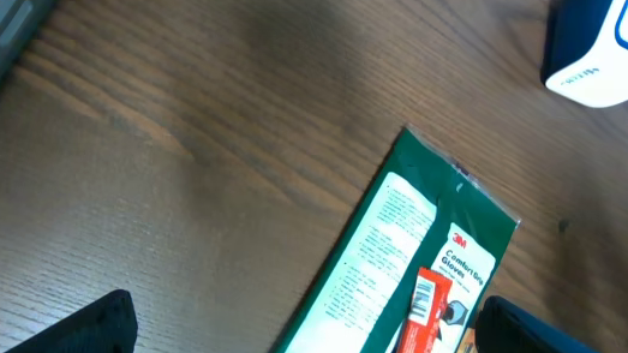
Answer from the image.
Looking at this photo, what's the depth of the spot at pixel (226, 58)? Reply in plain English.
The spot at pixel (226, 58) appears at a camera distance of 11.1in.
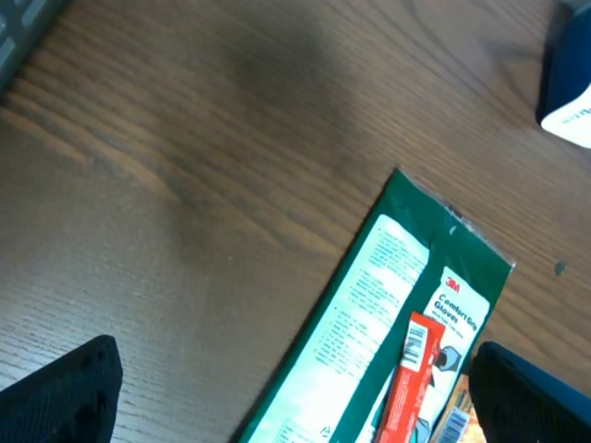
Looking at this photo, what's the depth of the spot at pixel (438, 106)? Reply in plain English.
The spot at pixel (438, 106) appears at a camera distance of 13.7in.
